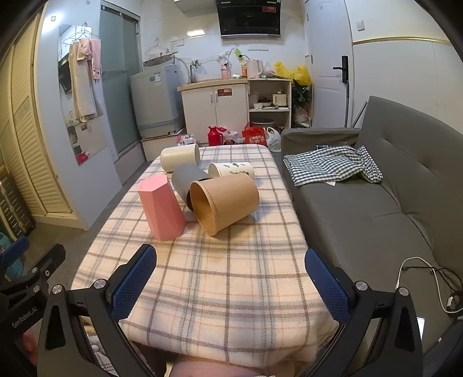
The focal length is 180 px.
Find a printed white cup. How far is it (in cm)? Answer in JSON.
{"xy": [217, 170], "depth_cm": 33.5}
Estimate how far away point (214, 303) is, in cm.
18.9
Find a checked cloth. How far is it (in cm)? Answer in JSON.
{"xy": [235, 296], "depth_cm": 19.6}
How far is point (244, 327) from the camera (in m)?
0.16
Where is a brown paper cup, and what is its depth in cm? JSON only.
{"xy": [220, 200], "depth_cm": 24.9}
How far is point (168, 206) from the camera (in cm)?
26.1
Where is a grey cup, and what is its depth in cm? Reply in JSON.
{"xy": [185, 173], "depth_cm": 33.5}
